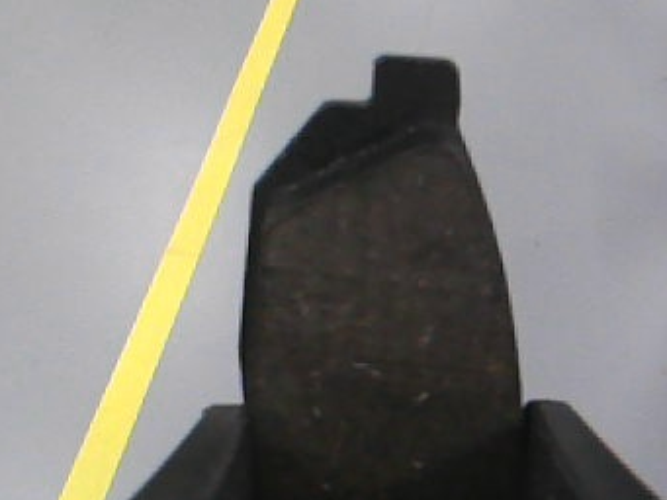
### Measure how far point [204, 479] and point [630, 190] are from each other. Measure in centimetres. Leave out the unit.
161.9

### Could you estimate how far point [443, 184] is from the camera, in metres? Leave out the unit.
0.137

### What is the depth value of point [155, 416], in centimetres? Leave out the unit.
129.7

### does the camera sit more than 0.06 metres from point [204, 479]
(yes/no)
Yes.

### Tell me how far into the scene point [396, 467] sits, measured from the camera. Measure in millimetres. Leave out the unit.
126

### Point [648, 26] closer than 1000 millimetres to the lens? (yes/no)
No.

